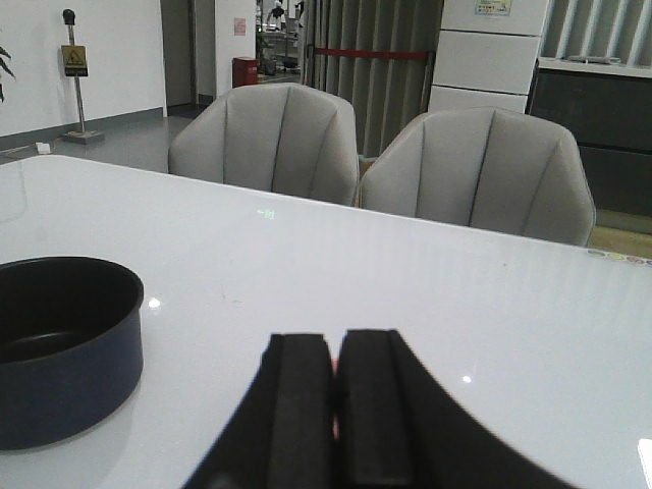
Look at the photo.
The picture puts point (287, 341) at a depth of 11 centimetres.
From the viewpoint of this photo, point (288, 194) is 127 centimetres away.
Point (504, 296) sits 66 centimetres from the camera.
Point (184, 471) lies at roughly 38 centimetres from the camera.
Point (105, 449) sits 39 centimetres from the camera.
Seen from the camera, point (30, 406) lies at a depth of 37 centimetres.
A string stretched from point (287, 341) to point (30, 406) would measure 34 centimetres.
